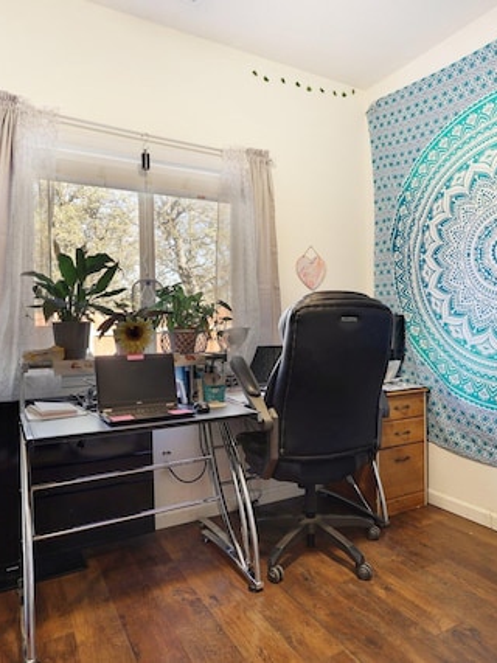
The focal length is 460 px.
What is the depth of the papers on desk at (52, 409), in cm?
202.4
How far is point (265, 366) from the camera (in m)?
2.77
